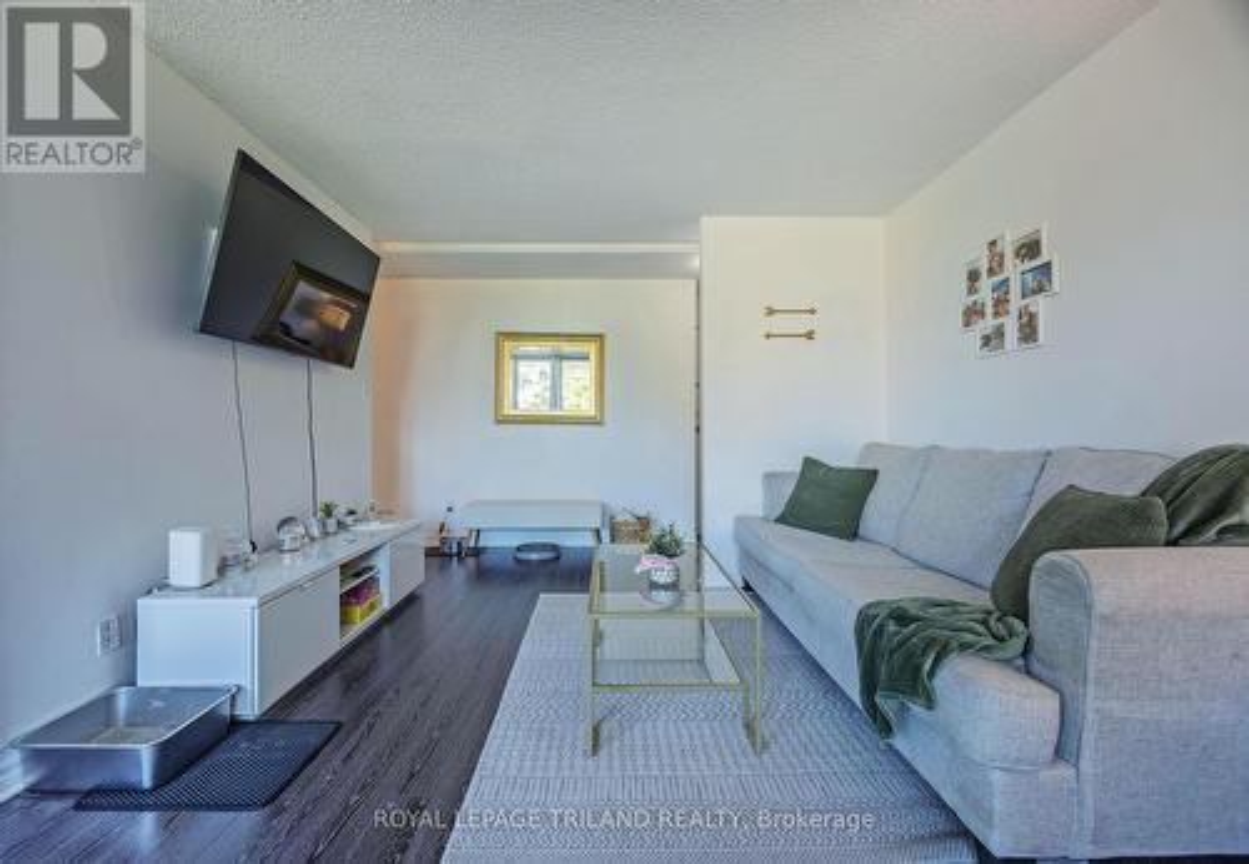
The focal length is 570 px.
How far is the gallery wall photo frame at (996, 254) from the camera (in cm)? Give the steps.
Edge pixels: (997, 235), (996, 277)
Actual size ≈ 19.3 cm
Size in the image = √((997 - 996)² + (277 - 235)²) = 42 px
Depth = focal length × actual size / size in the image = 570 × 19.3 / 42 = 261.9 cm
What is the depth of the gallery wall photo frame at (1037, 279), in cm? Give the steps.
Edge pixels: (1043, 259), (1043, 296)
Actual size ≈ 15.6 cm
Size in the image = 296 - 259 = 37 px
Depth = focal length × actual size / size in the image = 570 × 15.6 / 37 = 240.3 cm
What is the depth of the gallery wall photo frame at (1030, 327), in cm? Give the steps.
Edge pixels: (1028, 300), (1028, 348)
Actual size ≈ 20.7 cm
Size in the image = 348 - 300 = 48 px
Depth = focal length × actual size / size in the image = 570 × 20.7 / 48 = 245.8 cm
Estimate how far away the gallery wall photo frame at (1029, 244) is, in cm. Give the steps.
Edge pixels: (1044, 227), (1014, 267)
Actual size ≈ 21.5 cm
Size in the image = √((1044 - 1014)² + (267 - 227)²) = 50 px
Depth = focal length × actual size / size in the image = 570 × 21.5 / 50 = 245.1 cm
